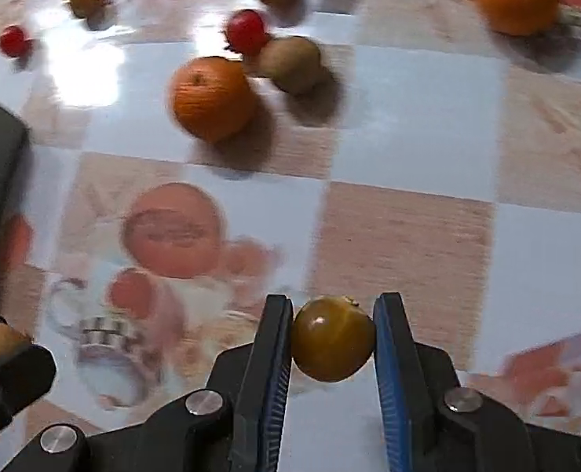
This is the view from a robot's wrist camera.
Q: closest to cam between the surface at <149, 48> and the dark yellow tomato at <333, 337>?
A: dark yellow tomato at <333, 337>
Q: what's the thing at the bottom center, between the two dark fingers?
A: It's a small round, shiny, amber-yellow fruit, maybe a tomato.
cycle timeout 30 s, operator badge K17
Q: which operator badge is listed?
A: The operator badge is K17.
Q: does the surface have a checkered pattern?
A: Yes, it's checkered.
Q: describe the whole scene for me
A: A dark gripper reaches over a checkered surface in white and pinkish tan, with some printed artwork on it. Several small round fruits in red, orange and brownish tones are scattered near the top, and an amber one sits between the gripper fingers.
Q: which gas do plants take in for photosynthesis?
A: Plants take in carbon dioxide for photosynthesis.
